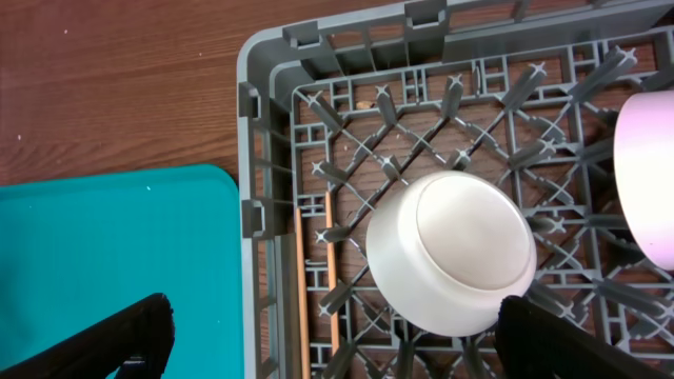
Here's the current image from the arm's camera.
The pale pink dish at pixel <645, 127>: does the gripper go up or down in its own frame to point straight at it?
up
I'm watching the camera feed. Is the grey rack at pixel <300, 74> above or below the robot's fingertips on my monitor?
above
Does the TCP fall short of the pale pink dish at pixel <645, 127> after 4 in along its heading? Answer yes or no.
yes
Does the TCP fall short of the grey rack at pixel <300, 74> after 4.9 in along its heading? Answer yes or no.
yes
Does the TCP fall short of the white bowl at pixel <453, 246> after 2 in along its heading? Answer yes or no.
yes
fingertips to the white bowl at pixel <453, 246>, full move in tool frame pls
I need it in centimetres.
right: 7 cm, down: 5 cm, forward: 11 cm
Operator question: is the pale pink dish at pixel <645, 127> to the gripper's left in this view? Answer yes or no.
no
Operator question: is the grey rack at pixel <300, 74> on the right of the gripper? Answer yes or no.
no
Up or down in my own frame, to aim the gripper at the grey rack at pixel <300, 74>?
up
